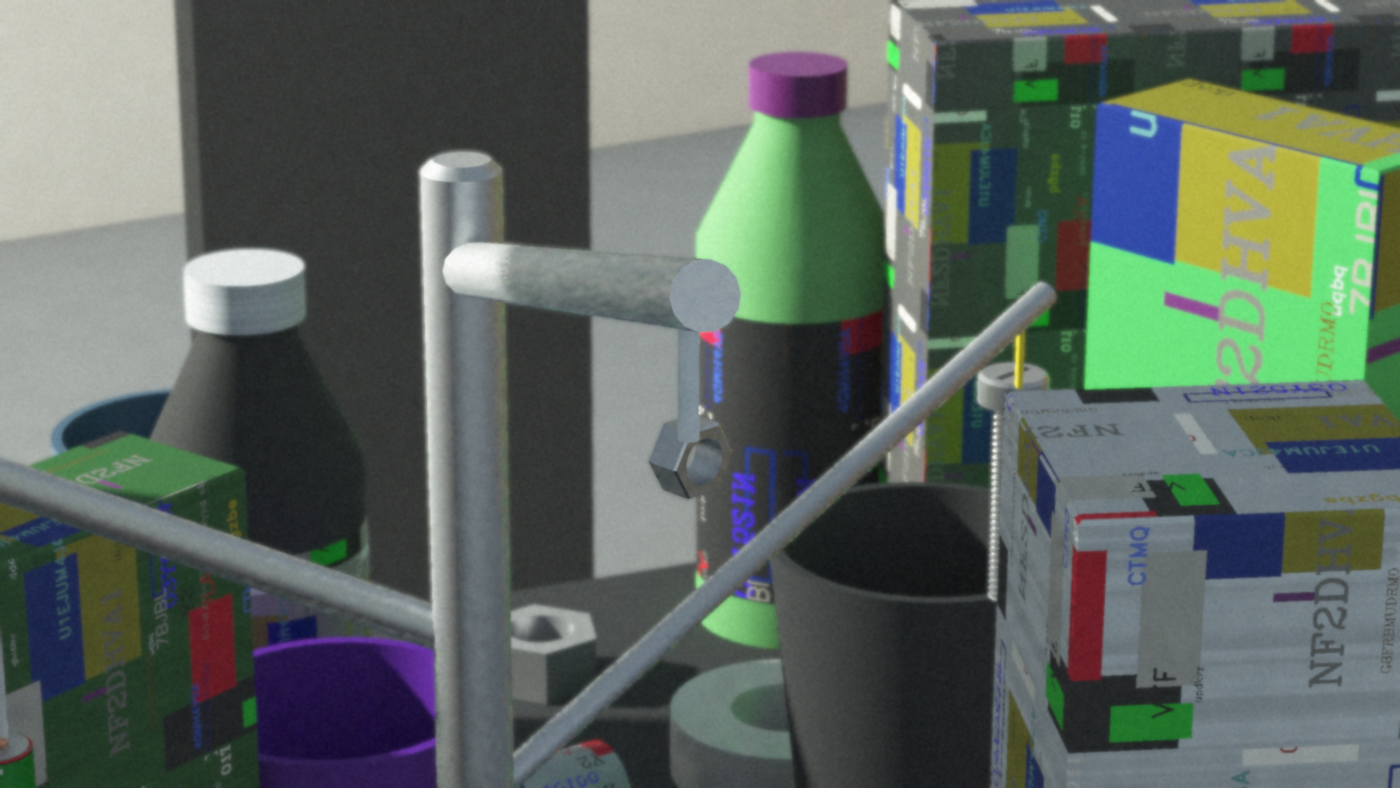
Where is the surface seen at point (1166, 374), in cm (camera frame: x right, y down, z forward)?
(12.5, -0.5, 90.6)

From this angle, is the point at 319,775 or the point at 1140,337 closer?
the point at 319,775

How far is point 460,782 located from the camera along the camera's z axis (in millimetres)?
612

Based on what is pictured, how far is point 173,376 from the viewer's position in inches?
146.24

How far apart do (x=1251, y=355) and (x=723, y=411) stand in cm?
20.1

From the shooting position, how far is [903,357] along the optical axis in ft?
3.269

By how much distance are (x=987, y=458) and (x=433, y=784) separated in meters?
0.258

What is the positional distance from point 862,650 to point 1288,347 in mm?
146

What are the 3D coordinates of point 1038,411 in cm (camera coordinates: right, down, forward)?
(6.4, 0.3, 63.6)

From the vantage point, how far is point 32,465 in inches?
29.11

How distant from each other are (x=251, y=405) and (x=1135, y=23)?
0.927 ft

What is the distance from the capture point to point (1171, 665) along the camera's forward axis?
595 millimetres

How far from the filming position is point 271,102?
2.254 meters

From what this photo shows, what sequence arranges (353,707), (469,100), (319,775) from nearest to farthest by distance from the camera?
(319,775) < (353,707) < (469,100)

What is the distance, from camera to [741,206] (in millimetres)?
1012

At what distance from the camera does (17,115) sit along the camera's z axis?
4.148 m

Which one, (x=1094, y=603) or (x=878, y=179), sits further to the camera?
(x=878, y=179)

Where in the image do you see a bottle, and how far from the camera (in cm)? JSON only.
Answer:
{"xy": [788, 319], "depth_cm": 100.9}
